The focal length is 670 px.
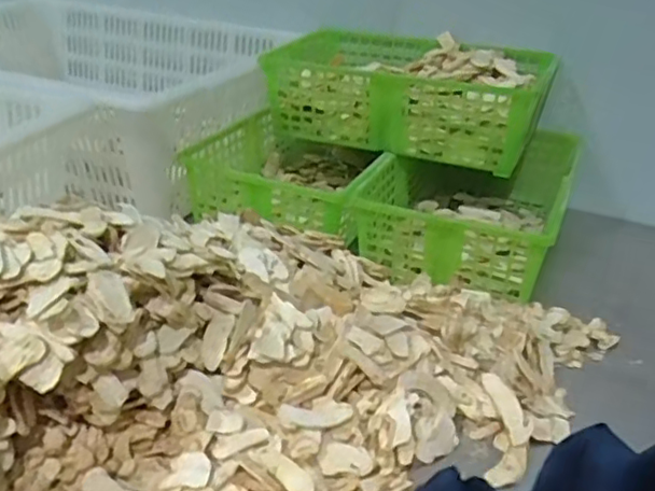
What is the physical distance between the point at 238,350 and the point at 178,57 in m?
0.752

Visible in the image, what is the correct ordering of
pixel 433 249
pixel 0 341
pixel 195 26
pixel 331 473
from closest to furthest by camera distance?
pixel 0 341 < pixel 331 473 < pixel 433 249 < pixel 195 26

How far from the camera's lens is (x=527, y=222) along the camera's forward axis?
0.899 meters

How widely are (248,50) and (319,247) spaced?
1.669ft

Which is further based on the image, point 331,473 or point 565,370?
point 565,370

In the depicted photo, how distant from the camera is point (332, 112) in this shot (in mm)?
848

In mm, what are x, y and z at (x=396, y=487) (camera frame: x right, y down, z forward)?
(52, 179, 499)

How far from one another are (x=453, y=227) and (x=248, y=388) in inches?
11.18

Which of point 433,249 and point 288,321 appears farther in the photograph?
point 433,249

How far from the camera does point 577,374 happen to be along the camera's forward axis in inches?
25.38

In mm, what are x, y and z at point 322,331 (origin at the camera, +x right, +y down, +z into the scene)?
(-4, 72, 570)

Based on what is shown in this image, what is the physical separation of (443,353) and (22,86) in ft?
1.736

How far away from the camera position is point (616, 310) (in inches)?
29.01

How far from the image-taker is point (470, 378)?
22.88 inches

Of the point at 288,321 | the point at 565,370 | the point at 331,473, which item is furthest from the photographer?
the point at 565,370

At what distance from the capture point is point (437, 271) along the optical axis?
29.52 inches

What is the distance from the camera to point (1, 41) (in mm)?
1174

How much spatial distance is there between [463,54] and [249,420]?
0.582 meters

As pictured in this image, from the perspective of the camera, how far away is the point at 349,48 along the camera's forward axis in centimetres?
104.9

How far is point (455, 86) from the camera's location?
2.527 feet

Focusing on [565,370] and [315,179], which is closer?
[565,370]

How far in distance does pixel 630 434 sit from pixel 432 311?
0.760 ft

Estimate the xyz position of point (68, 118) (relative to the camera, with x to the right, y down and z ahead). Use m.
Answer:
(-0.273, -0.134, 0.711)
